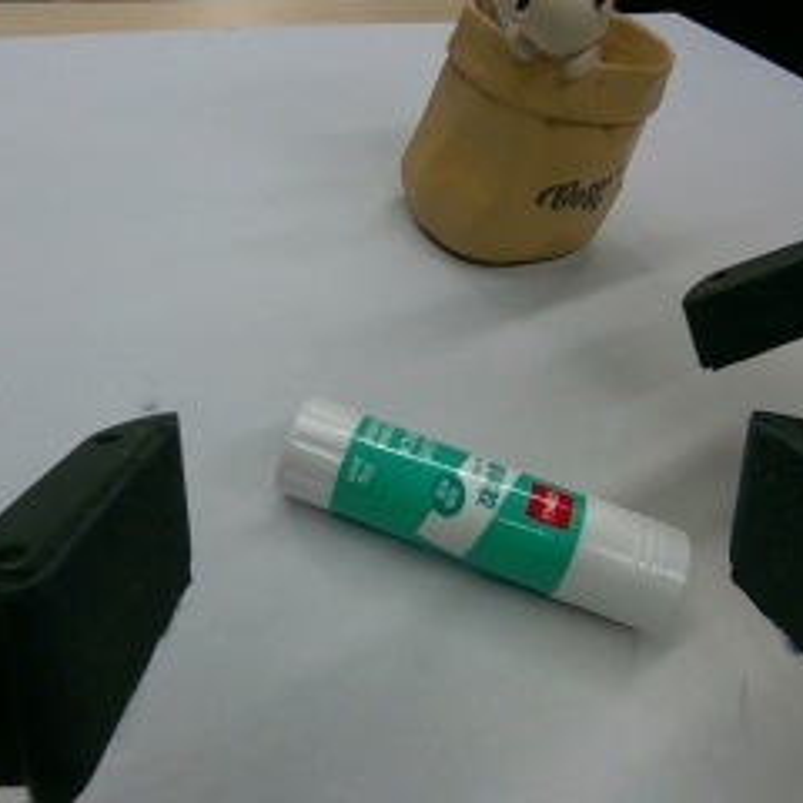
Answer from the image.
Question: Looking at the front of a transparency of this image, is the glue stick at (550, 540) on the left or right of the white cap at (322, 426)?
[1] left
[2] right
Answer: [2]

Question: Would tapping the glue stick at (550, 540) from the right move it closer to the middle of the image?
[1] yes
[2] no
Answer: [1]

